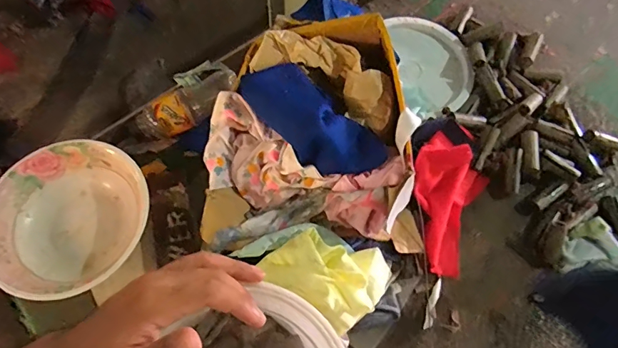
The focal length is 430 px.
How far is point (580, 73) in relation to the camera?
696mm

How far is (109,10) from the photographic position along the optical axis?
6.060 feet

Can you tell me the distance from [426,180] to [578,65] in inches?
14.23

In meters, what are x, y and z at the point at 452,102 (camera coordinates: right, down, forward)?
(0.221, -0.110, 0.664)

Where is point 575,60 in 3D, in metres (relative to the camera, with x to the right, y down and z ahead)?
(0.435, -0.186, 0.704)

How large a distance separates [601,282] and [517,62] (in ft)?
1.136

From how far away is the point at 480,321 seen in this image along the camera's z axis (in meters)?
0.547

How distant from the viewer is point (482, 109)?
2.178 feet

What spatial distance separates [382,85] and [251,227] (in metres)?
0.230

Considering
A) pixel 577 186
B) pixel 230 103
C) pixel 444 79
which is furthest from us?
pixel 444 79

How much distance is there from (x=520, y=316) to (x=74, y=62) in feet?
6.658

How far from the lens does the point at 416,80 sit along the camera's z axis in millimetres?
671

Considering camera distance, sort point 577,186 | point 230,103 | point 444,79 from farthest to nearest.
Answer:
point 444,79 → point 577,186 → point 230,103

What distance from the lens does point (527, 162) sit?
1.941 ft

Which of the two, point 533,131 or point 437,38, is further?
point 437,38

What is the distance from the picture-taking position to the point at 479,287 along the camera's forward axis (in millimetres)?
565

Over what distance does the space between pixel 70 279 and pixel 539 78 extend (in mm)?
725

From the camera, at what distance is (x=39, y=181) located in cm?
57.4

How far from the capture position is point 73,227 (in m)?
0.578

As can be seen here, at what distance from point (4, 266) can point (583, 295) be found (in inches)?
27.80

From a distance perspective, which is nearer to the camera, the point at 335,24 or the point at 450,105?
the point at 335,24

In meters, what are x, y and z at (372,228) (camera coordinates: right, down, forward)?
(0.080, 0.068, 0.540)

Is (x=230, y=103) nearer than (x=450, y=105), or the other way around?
(x=230, y=103)
